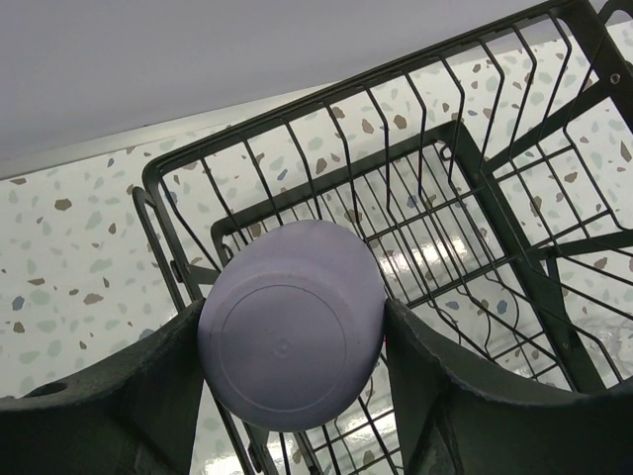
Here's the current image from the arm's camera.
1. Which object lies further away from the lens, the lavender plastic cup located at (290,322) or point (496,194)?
point (496,194)
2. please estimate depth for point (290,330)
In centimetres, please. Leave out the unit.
10.9
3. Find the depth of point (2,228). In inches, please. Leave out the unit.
16.8
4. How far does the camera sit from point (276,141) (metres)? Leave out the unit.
0.453
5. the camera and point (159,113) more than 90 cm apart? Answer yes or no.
No
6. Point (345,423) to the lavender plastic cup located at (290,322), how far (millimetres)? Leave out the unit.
347
